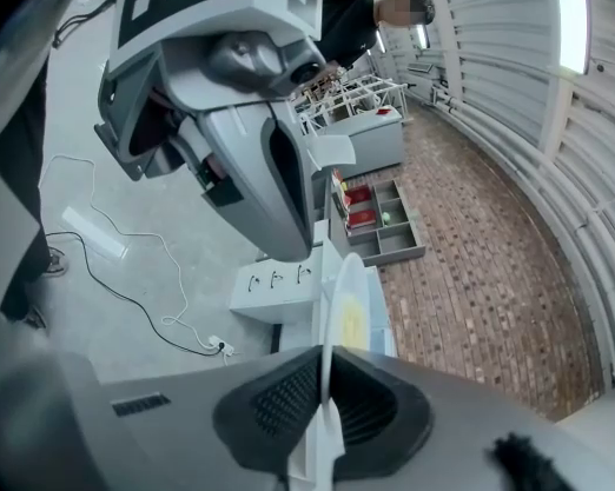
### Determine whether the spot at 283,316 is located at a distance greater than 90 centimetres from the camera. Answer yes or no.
Yes

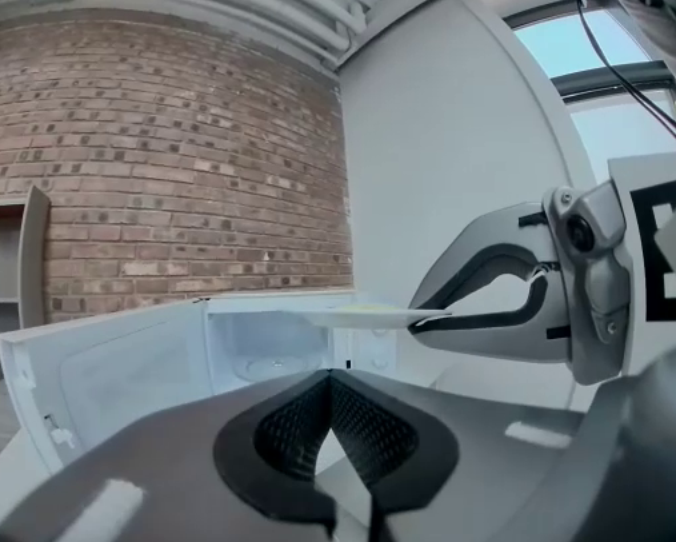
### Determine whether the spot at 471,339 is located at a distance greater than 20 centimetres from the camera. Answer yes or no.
No

